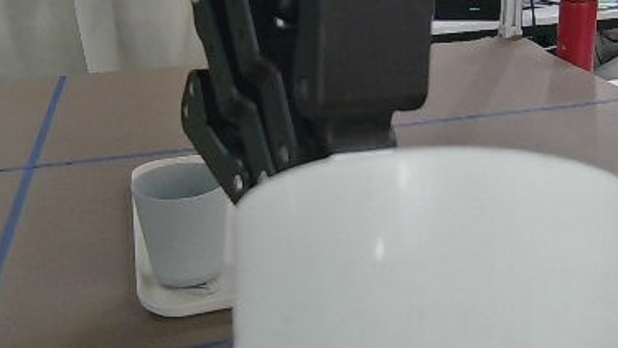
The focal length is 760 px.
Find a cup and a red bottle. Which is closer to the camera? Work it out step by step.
Cup: pixel (182, 205), depth ≈ 57.7 cm
Red bottle: pixel (577, 12), depth ≈ 128.0 cm
Compare the depths: 57.7 < 128.0
Closer to the camera: cup
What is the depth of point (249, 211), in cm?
13.8
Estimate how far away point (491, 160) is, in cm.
12.2
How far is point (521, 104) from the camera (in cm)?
106.3
